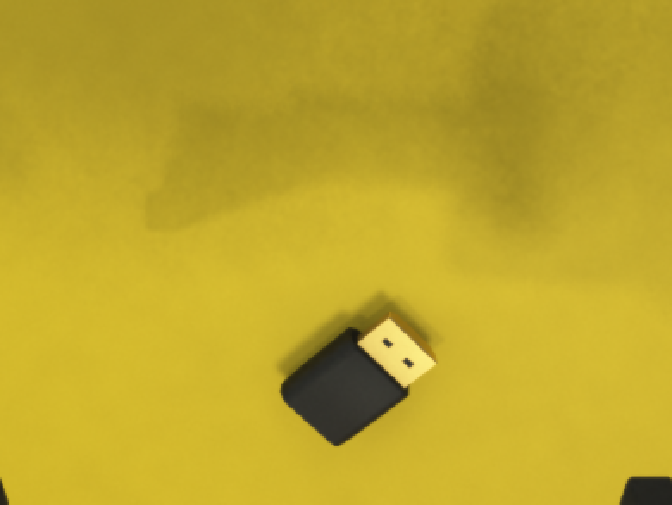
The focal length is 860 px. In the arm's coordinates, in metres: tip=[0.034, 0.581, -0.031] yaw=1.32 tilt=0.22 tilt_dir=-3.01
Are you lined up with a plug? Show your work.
Plug: at (357, 378)
Spot straight below the gripper: (338, 312)
Error right in the picture: about 0.005 m
Error up in the picture: about -0.010 m
Picture right, in the arm's axes = (cos(yaw), sin(yaw)) = (cos(1.32), sin(1.32)) = (0.248, 0.969)
Picture up, in the arm's axes = (-sin(yaw), cos(yaw)) = (-0.969, 0.248)
Move = error right * picture right + error up * picture up = 0.005 * (0.248, 0.969) + (-0.010) * (-0.969, 0.248) = (0.011, 0.002) m
Goal = tip + move = (0.034, 0.581) + (0.011, 0.002) = (0.045, 0.583) m
Length of the move = sqrt(0.011^2 + 0.002^2) = 0.011 m
Lined up (within 0.02 m)? 0.011 < 0.02, so yes
